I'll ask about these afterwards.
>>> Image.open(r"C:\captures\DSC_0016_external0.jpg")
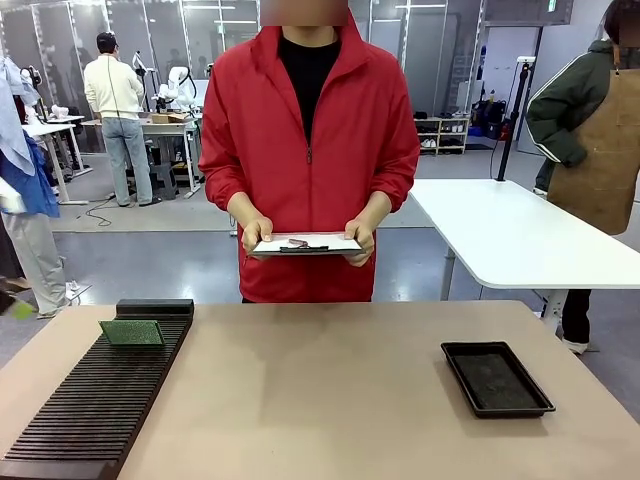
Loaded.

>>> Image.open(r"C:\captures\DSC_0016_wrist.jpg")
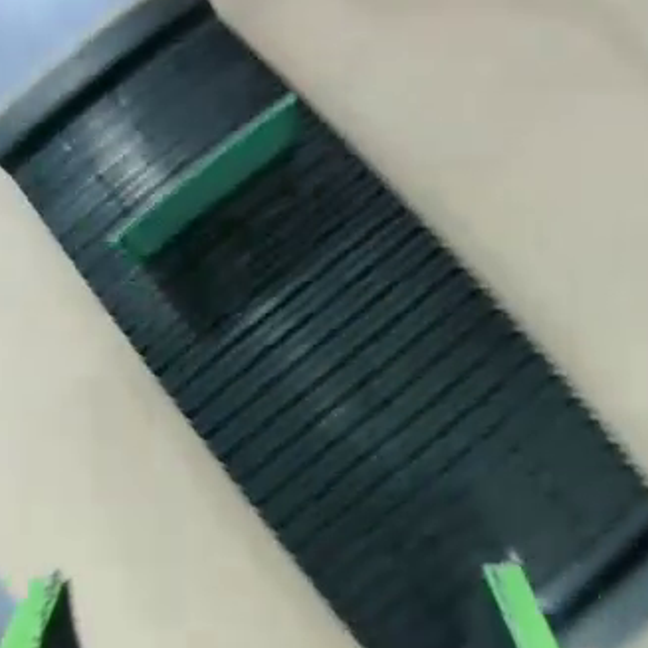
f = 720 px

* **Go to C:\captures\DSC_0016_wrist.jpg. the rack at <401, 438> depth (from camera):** 14.7 in
